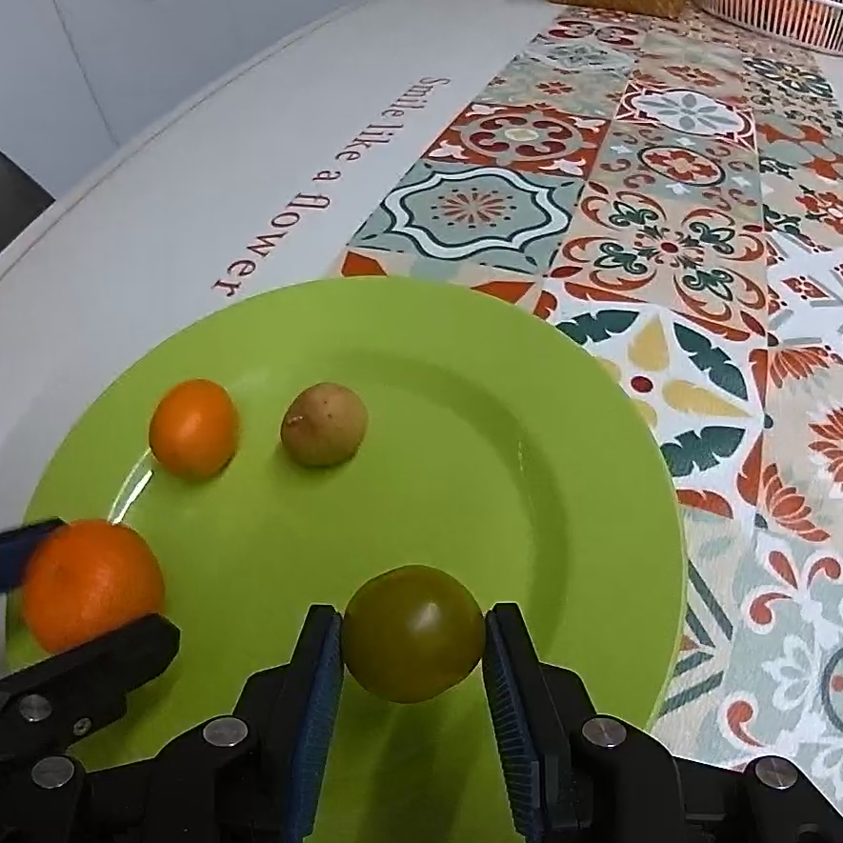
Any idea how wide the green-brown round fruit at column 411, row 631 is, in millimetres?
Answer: Approximately 28 millimetres.
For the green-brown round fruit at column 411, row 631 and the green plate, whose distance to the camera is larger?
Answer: The green plate.
